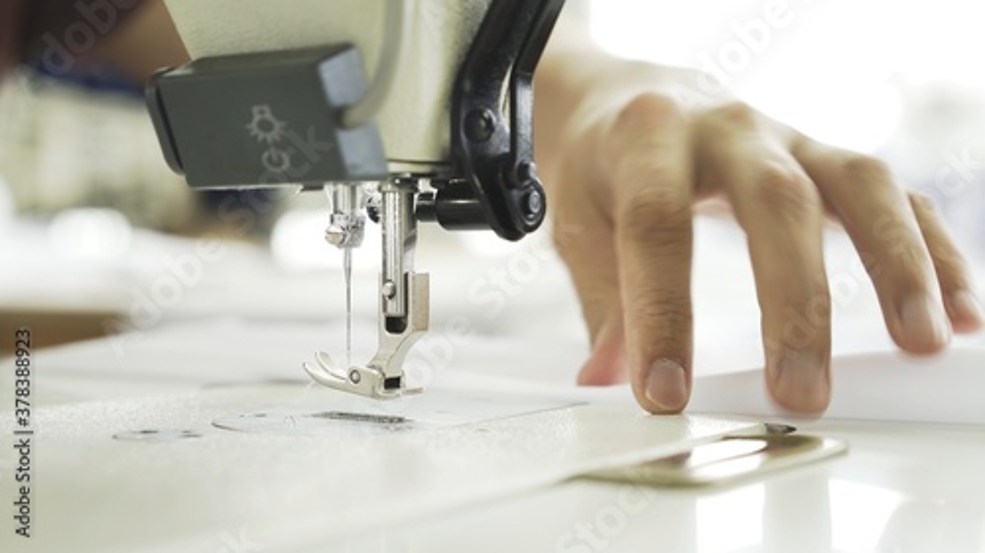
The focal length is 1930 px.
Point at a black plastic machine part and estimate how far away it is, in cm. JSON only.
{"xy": [264, 121], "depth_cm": 46.5}
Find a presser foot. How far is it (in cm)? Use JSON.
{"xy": [359, 380], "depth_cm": 49.4}
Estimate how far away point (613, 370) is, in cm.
62.3
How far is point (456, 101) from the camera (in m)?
0.479
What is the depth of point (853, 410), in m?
0.558
